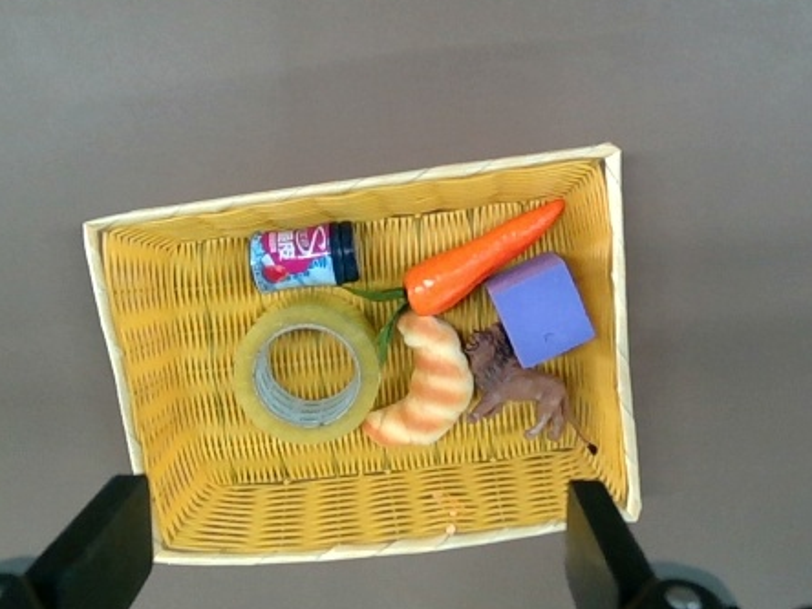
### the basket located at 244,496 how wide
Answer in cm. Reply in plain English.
Measured across, the basket located at 244,496 comes to 38.4 cm.

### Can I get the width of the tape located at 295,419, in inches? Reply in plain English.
Measured across, the tape located at 295,419 comes to 4.4 in.

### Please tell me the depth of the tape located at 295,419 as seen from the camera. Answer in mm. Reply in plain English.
The tape located at 295,419 lies at roughly 553 mm from the camera.

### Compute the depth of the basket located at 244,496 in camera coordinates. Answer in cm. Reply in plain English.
In camera coordinates, the basket located at 244,496 has a depth of 60.1 cm.

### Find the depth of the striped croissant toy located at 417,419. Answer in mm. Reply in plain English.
Measured from the camera, the striped croissant toy located at 417,419 is 562 mm away.

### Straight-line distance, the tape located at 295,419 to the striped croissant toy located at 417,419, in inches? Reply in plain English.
The direct distance between the tape located at 295,419 and the striped croissant toy located at 417,419 works out to 3.8 in.

